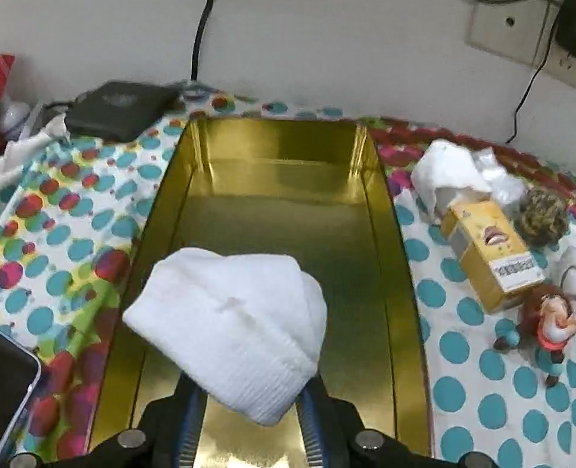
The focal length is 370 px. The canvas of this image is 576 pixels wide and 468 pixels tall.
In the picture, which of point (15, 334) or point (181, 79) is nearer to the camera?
point (15, 334)

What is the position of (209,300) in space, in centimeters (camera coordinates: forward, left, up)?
(9.6, 2.1, -1.8)

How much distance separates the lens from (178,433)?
0.246 ft

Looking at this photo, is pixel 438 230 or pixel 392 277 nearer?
pixel 392 277

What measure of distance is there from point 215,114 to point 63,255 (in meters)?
0.233

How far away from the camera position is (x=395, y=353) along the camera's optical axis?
210 mm

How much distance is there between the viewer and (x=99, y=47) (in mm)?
389

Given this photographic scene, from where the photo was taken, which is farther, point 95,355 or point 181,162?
point 181,162

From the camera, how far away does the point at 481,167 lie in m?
0.315

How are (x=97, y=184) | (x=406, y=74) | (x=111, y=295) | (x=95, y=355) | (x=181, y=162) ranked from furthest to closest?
(x=406, y=74) → (x=97, y=184) → (x=181, y=162) → (x=111, y=295) → (x=95, y=355)

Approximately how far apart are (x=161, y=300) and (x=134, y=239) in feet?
0.626

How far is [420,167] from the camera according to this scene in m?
0.305

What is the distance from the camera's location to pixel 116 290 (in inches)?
9.38

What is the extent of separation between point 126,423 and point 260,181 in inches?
8.78

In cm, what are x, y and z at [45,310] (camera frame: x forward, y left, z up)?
(22.5, 18.0, -5.4)

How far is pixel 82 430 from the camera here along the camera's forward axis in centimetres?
17.1

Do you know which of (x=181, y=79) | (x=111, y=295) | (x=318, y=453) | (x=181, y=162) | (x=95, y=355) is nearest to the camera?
(x=318, y=453)

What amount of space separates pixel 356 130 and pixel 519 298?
192mm

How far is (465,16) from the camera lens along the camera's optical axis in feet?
1.011

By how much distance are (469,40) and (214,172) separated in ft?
1.029

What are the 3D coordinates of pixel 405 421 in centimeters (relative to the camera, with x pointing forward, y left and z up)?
(17.3, -6.6, -10.0)

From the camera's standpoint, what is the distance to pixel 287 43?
1.231 ft

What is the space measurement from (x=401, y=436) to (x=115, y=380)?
0.159 m
